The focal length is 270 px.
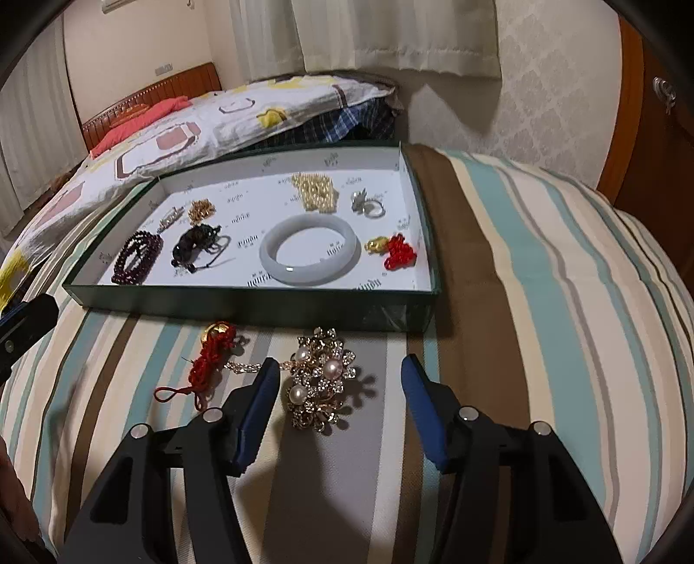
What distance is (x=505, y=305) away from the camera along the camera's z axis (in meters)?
0.14

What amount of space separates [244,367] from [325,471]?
7.0 centimetres

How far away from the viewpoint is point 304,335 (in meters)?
0.15

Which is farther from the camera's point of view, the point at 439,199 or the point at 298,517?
the point at 439,199

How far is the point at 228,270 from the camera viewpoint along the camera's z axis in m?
0.19

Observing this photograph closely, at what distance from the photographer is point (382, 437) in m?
0.11

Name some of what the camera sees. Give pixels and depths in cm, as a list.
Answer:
- red charm (208, 365): 12.9 cm
- brooch (321, 378): 11.8 cm

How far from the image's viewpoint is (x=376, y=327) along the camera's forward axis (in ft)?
0.45

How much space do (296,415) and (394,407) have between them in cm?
4.7

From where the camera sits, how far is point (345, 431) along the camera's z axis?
0.366 ft

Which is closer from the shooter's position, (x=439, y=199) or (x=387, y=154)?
(x=439, y=199)

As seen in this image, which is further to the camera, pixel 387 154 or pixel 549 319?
pixel 387 154

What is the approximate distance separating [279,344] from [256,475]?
72 mm

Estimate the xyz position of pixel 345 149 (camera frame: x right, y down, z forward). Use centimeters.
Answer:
(0.7, -16.0, 25.6)

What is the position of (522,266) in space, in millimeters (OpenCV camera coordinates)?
(136, -23, 162)

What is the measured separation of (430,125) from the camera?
725 mm

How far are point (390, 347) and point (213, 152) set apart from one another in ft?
2.19

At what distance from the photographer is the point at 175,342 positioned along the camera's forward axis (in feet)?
0.49
